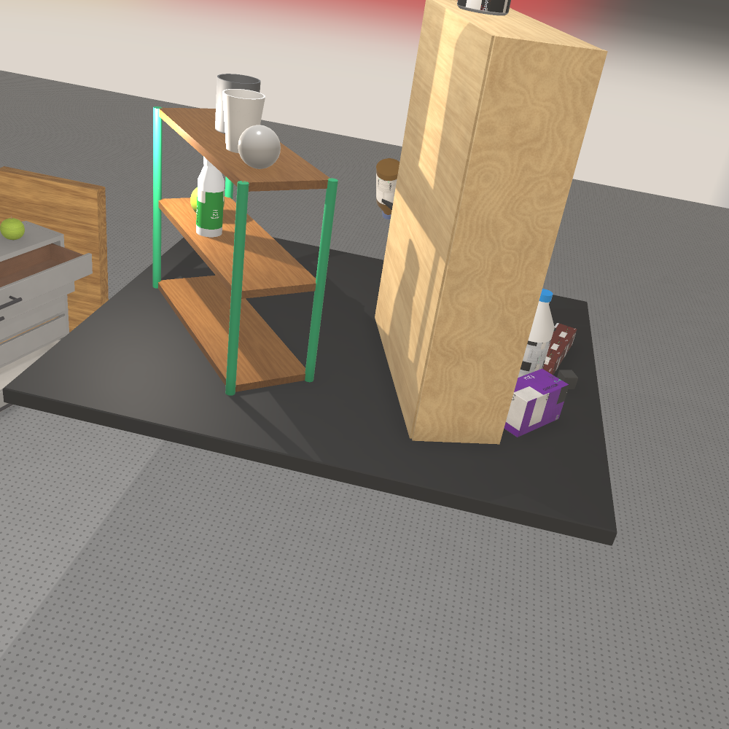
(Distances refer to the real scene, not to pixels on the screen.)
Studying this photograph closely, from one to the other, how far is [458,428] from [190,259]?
0.838 m

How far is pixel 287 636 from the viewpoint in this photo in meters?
1.842

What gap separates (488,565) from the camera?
2.142 meters

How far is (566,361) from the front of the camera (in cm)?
164.4

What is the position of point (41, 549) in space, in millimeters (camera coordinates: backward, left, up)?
(-1971, 813, -465)

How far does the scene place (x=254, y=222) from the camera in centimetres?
154.7

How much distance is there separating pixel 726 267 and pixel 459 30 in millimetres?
3910

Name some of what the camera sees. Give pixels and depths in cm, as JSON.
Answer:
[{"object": "box", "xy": [535, 402], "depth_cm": 135.1}, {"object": "bottle", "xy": [386, 184], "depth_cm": 182.1}]

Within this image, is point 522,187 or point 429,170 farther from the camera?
point 429,170

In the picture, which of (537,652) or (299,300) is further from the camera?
(537,652)

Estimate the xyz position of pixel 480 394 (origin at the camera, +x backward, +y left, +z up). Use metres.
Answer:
(-1.287, -0.191, -0.050)

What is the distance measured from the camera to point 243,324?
5.115 ft

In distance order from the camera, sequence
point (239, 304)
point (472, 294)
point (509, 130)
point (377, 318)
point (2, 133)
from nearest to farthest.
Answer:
1. point (509, 130)
2. point (472, 294)
3. point (239, 304)
4. point (377, 318)
5. point (2, 133)

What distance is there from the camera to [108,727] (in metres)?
1.585

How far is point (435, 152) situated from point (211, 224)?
1.456 ft

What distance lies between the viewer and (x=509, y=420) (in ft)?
4.511

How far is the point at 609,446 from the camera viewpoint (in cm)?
273.8

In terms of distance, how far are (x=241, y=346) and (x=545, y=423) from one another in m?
0.581
